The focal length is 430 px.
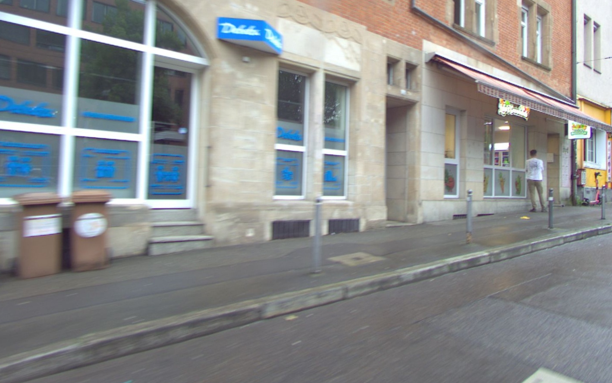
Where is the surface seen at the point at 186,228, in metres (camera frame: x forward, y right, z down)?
(6.59, -1.83, 0.54)

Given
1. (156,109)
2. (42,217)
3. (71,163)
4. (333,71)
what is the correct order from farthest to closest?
1. (156,109)
2. (333,71)
3. (71,163)
4. (42,217)

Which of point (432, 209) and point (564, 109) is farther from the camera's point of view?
point (564, 109)

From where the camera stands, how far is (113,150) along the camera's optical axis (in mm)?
5962

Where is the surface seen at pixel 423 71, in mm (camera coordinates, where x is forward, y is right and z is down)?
(9974, 2768, -2711)

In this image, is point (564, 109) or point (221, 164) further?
point (564, 109)

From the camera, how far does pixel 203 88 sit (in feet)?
22.8

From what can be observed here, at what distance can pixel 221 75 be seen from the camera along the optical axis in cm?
665

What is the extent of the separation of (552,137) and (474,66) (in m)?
6.21

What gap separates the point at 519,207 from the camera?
509 inches

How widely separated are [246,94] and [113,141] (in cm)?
216

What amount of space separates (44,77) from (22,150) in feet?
17.1

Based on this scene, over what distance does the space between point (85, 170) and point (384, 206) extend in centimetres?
574

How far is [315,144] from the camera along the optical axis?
800cm

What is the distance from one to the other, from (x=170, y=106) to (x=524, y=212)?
10224 mm

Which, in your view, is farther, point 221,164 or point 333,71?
point 333,71

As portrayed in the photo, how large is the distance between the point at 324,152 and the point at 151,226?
344 cm

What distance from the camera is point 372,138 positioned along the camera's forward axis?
8925 millimetres

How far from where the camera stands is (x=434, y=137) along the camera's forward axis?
10.3 metres

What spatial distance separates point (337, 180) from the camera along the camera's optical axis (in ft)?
28.7

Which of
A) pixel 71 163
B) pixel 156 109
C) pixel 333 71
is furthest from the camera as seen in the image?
pixel 156 109

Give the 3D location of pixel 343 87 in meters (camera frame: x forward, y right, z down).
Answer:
(8.85, 0.78, -2.11)

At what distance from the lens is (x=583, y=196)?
16.1 m
